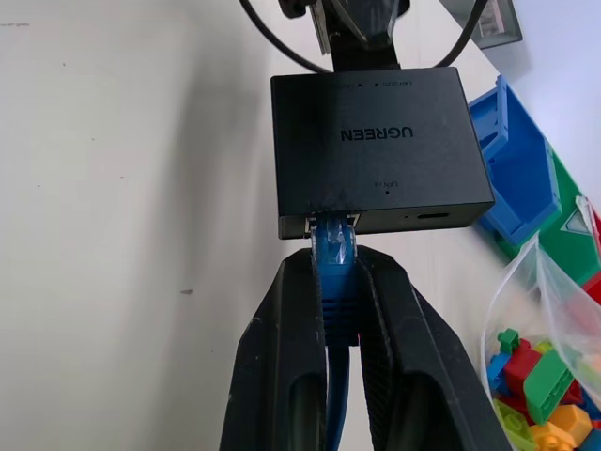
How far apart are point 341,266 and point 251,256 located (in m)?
0.12

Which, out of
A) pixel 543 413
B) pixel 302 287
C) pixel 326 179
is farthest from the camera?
pixel 543 413

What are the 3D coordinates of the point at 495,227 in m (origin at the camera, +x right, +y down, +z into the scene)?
(0.208, 0.003, 0.389)

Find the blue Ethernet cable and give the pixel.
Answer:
(336, 281)

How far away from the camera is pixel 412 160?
0.361 ft

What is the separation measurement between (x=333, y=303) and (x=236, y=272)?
0.385ft

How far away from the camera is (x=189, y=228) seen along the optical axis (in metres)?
0.19

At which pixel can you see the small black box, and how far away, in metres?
(377, 151), 0.109 metres

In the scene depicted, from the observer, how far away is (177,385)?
0.507 feet

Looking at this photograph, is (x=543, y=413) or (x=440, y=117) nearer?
(x=440, y=117)

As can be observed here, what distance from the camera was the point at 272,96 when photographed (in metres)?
0.12

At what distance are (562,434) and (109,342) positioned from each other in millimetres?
305

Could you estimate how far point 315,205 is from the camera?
9.9 cm

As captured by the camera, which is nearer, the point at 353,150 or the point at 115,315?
the point at 353,150

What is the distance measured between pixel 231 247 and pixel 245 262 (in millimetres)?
11

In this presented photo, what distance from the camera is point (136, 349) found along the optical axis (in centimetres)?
15.1

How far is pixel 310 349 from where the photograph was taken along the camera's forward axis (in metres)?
0.06

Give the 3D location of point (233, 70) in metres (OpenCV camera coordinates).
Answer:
(-0.043, -0.104, 0.250)

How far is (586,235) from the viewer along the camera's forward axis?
45.2 cm
